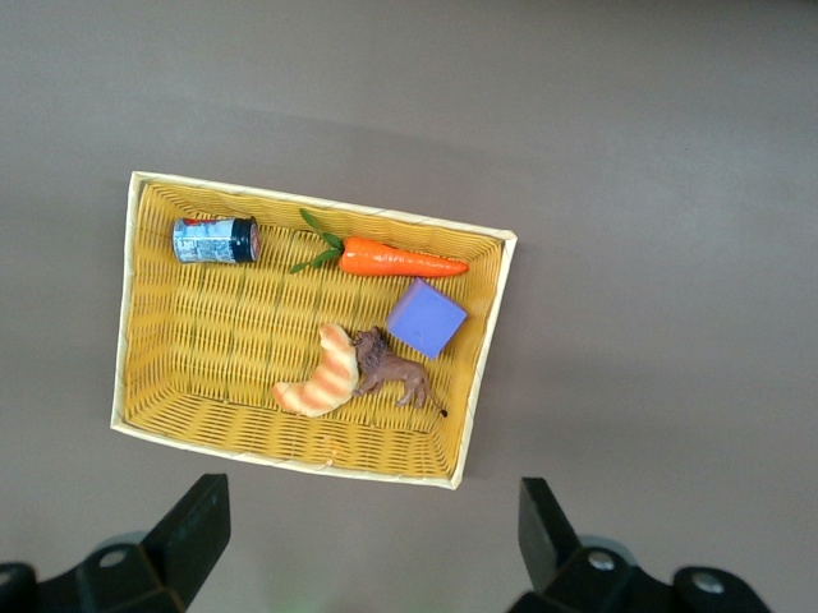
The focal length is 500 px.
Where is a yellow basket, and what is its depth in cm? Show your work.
Location: (211, 332)
Opposite edges: (123, 303), (483, 364)
Size in the image = √((483 − 123)² + (364 − 303)²) = 365 px
Real size ≈ 38.1 cm
Distance from the camera = focal length × real size / size in the image = 500 × 38.1 / 365 = 52.2 cm
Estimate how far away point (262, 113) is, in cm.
54.0
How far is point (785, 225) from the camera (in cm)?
57.5
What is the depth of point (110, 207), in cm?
55.3
